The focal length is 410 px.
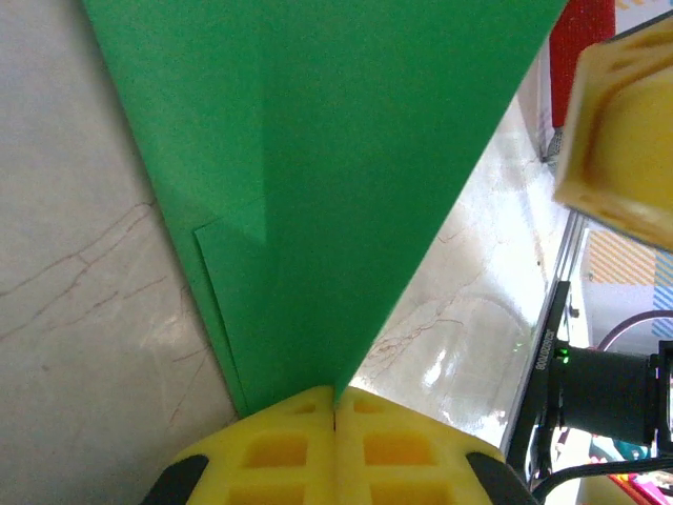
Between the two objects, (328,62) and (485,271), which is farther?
(485,271)

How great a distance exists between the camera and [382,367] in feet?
0.420

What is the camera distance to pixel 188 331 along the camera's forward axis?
0.240 ft

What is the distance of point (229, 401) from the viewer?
0.267 feet

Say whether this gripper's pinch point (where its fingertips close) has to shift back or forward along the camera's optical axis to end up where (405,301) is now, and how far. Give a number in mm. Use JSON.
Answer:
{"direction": "forward", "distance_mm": 46}

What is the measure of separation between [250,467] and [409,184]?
0.054 m

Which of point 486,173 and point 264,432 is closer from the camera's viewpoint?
point 264,432

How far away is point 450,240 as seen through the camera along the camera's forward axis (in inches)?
6.66

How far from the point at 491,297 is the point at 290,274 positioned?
0.164 m

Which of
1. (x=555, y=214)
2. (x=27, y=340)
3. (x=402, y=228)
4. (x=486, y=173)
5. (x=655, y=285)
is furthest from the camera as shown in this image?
(x=655, y=285)

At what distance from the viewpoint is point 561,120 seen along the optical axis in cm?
30.4

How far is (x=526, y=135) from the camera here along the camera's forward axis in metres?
0.266

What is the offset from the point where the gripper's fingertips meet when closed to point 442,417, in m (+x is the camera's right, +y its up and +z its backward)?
(0.045, -0.032, -0.076)

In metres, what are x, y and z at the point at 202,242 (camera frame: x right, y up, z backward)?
(-0.022, 0.002, -0.071)

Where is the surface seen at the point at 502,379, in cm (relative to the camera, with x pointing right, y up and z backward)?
(10.0, -7.3, -23.9)

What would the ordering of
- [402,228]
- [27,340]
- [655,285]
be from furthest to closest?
[655,285] > [402,228] > [27,340]

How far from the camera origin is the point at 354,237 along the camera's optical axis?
0.080 meters

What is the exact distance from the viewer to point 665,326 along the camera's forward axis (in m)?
0.553

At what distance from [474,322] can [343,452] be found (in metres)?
0.148

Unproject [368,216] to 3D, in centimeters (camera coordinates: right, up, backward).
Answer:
(0.7, 0.7, -7.8)

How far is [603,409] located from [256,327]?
30.2cm

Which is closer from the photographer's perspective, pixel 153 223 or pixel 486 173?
pixel 153 223

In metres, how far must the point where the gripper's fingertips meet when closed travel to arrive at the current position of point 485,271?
0.140

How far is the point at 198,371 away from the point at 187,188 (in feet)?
0.108

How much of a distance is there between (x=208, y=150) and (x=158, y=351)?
0.113ft

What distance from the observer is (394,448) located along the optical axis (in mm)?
73

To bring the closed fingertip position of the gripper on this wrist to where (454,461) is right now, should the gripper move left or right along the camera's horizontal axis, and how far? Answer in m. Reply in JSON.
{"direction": "right", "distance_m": 0.018}
